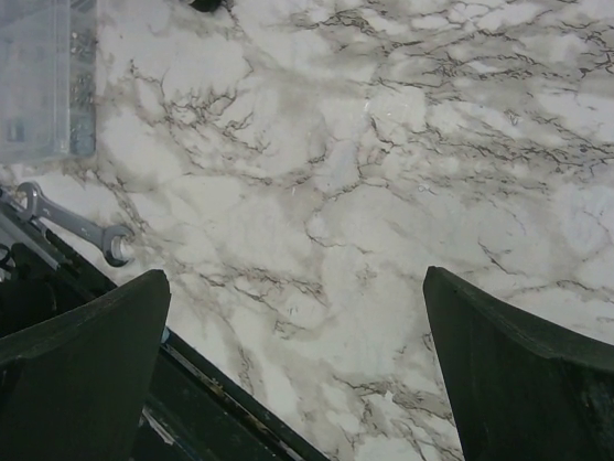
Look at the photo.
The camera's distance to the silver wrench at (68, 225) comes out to 0.49 m.
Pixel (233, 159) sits 0.37 m from the camera.
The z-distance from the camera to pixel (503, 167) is 0.26 m.
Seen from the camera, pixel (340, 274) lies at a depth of 0.32 m.
